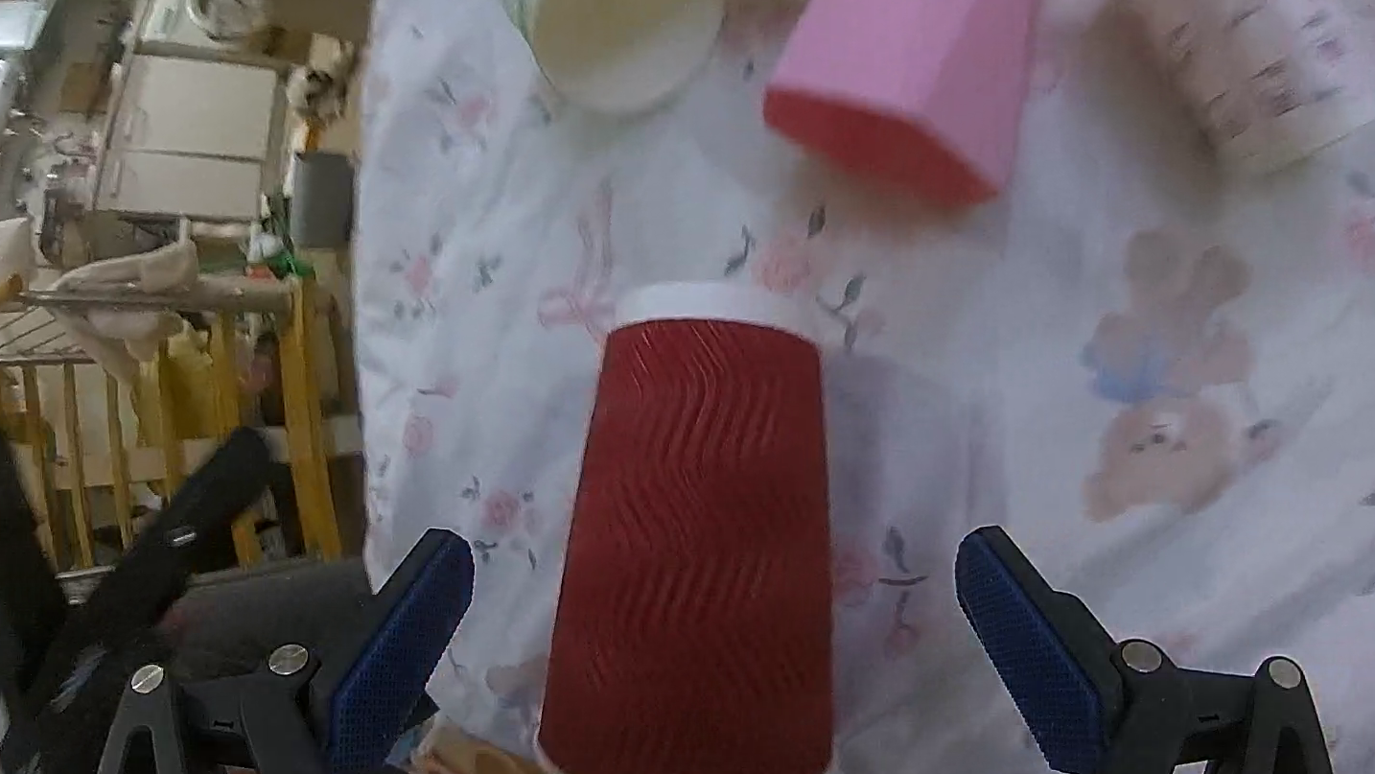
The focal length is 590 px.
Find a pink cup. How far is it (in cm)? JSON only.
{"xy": [916, 35], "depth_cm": 10.8}
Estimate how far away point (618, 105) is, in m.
0.193
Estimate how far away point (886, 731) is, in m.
0.154
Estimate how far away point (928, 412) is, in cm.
16.1
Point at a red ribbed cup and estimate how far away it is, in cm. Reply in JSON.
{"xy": [698, 551], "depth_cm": 12.4}
